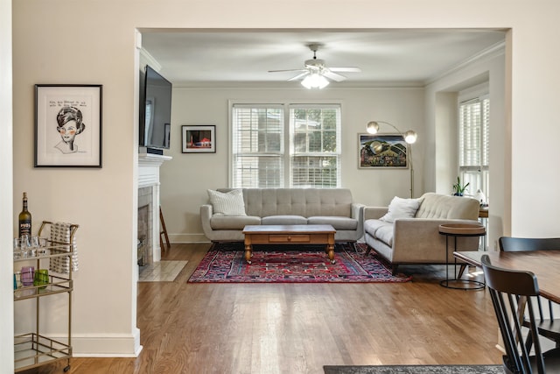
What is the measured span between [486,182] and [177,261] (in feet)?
13.7

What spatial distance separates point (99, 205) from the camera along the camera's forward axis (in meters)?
3.18

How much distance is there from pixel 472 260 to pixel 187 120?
6172 millimetres

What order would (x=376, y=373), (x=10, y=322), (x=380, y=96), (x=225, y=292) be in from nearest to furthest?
(x=10, y=322)
(x=376, y=373)
(x=225, y=292)
(x=380, y=96)

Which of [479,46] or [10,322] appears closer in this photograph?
[10,322]

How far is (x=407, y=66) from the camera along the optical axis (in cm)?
666

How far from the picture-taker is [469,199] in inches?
215

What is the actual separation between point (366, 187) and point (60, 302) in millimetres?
5694

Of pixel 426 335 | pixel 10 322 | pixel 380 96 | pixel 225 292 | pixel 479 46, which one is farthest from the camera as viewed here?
pixel 380 96

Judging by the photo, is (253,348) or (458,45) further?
(458,45)

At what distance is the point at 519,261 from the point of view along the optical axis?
238cm

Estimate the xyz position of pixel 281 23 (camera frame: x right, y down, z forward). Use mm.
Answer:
(8, -1056, 3172)

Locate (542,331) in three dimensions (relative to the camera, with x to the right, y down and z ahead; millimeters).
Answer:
(1181, 650, 2215)

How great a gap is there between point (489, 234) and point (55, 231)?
15.7 ft

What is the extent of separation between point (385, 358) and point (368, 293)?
1625 mm

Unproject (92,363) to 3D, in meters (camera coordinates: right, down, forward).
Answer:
(-1.16, 1.09, 3.04)

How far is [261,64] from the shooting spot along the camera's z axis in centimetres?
650

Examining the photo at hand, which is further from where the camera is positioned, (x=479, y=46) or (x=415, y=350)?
(x=479, y=46)

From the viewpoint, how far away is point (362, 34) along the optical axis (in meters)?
5.05

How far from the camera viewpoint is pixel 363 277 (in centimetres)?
538

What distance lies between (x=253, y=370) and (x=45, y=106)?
82.3 inches

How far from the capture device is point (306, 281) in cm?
518

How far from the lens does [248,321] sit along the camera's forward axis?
385cm
